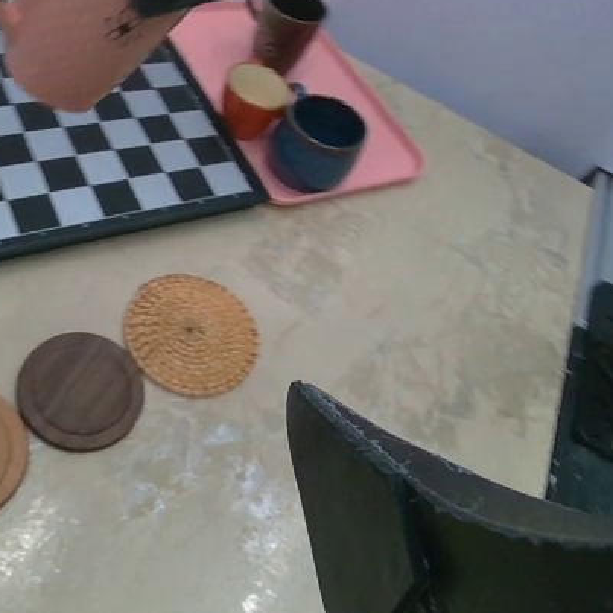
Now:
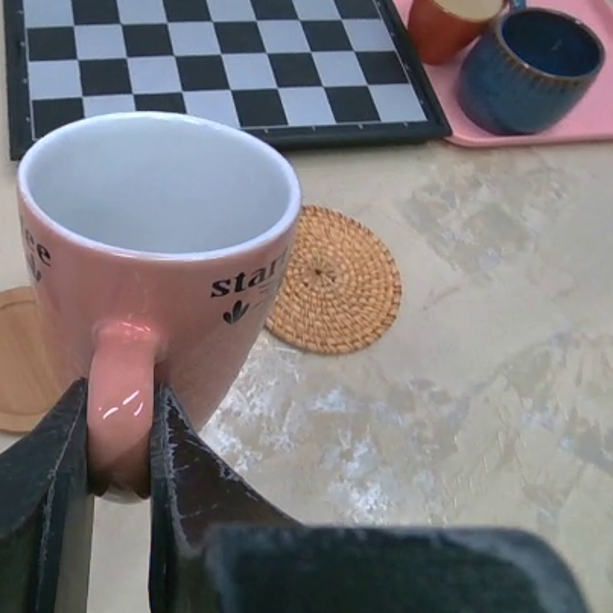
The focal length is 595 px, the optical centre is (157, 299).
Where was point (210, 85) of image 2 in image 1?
[72, 184]
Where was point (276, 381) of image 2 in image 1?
[173, 427]
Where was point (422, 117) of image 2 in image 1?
[247, 188]
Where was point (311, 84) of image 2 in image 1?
[154, 171]
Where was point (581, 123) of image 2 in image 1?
[363, 176]
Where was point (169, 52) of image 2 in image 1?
[30, 158]
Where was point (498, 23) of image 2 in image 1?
[288, 108]
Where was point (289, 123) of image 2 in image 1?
[144, 208]
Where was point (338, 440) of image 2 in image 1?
[232, 465]
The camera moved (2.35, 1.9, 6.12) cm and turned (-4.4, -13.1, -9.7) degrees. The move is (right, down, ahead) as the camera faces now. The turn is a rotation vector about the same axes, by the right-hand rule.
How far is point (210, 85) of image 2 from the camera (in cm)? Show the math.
Same point in image 1: (72, 184)
Lens distortion: small
Corrected for the turn = (72, 184) rotated by (4.4, 13.1, 9.7) degrees = (233, 135)
Shift in y = 135 - 85 = 50 px
Pixels from centre = 135 - 299 = -164 px
Depth = (focal length × move down - pixels from centre × move ahead) / shift = (595 × 1.9 - (-164) × 6.12) / 50 = (1130.5 - (-1003.68)) / 50 = 2134.18 / 50 = 42.7 cm
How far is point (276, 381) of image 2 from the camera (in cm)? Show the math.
Same point in image 1: (173, 427)
Lens distortion: small
Corrected for the turn = (173, 427) rotated by (4.4, 13.1, 9.7) degrees = (292, 395)
Shift in x = 292 - 276 = 16 px
Pixels from centre = 292 - 157 = 135 px
Depth = (focal length × move right - pixels from centre × move ahead) / shift = (595 × 2.35 - 135 × 6.12) / 16 = (1398.25 - 826.2) / 16 = 572.05 / 16 = 35.8 cm
